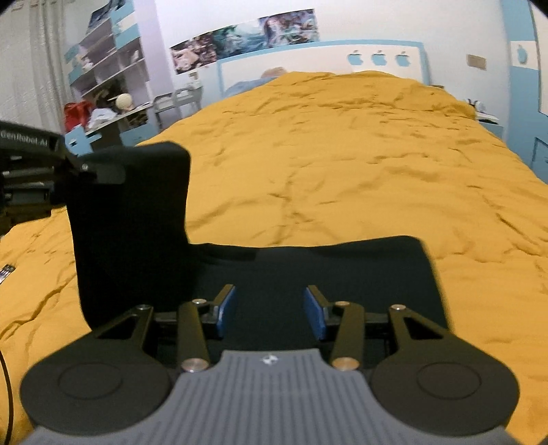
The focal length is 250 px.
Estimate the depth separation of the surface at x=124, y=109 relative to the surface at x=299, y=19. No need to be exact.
1 foot
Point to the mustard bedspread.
x=343, y=154
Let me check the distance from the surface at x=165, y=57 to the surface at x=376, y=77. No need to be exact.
6 feet
